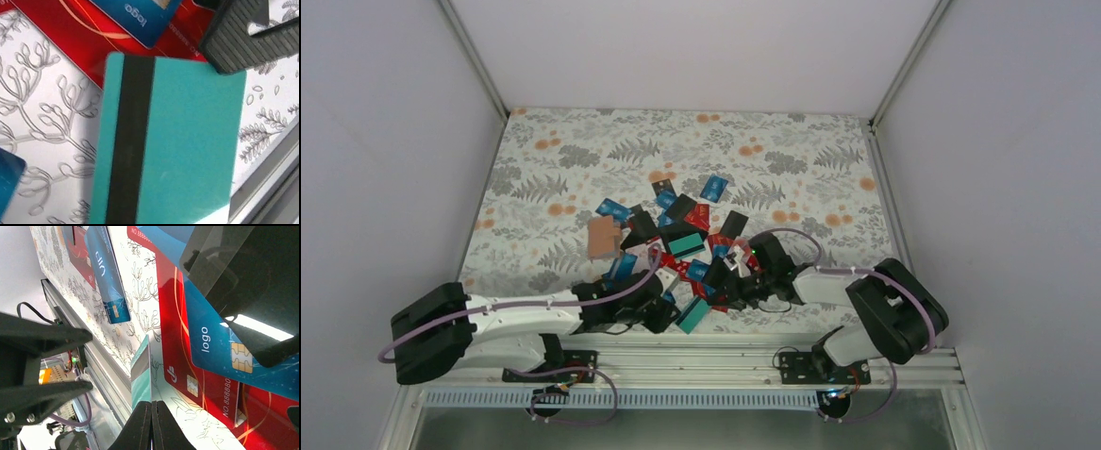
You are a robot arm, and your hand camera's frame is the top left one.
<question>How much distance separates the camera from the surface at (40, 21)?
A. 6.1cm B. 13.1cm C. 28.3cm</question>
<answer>B. 13.1cm</answer>
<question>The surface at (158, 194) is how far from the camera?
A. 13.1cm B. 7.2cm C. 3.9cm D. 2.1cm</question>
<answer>A. 13.1cm</answer>
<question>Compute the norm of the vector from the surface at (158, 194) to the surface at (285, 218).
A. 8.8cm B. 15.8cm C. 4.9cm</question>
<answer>A. 8.8cm</answer>
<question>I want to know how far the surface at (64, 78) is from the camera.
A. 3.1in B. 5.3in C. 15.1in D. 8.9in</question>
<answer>B. 5.3in</answer>
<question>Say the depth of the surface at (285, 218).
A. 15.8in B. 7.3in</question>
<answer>B. 7.3in</answer>
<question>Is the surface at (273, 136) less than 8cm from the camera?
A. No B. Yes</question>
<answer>A. No</answer>
